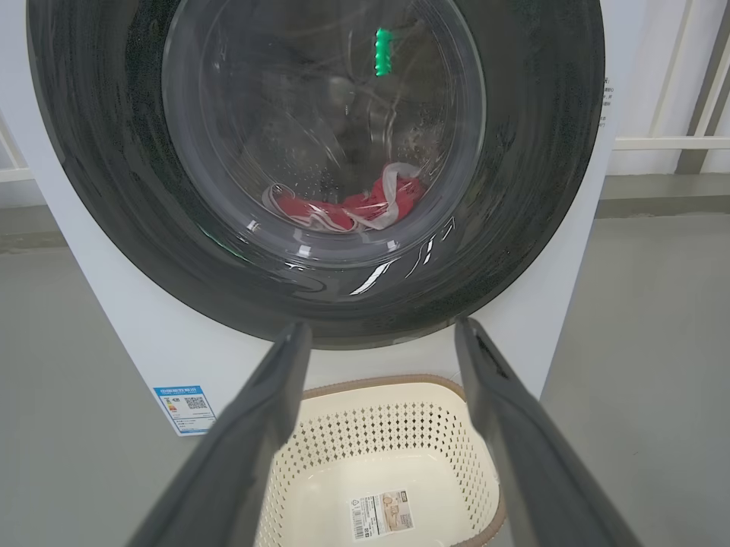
**How far away from the viewer does the blue sticker at pixel (185,409) sit? (in m) No need to be exact.**
0.54m

**depth of pixel (381,97)
(in m) No need to be exact.**
0.38m

**What is the Euclidean distance between pixel (4,443) and the blue sticker at pixel (185,409)? (in m) No need to be exact.**
0.34m

